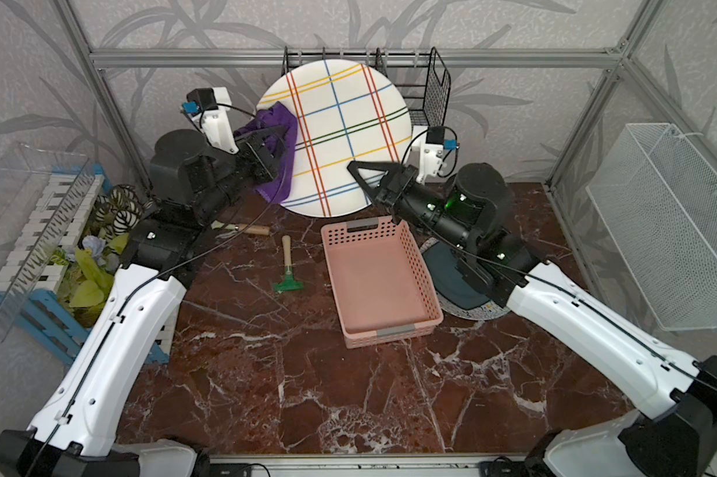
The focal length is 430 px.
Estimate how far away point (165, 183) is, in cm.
45.5
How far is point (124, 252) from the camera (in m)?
0.472
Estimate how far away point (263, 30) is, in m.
0.931
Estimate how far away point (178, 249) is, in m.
0.469
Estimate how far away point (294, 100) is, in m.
0.676
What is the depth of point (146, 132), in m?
1.135
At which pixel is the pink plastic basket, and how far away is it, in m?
(380, 279), 1.002 m
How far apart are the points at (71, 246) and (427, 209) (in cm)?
61.2
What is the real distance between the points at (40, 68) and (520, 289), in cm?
93.4
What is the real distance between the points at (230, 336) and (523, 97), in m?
0.909
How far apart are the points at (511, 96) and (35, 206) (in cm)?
107.8
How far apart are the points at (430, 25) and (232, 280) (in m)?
0.736
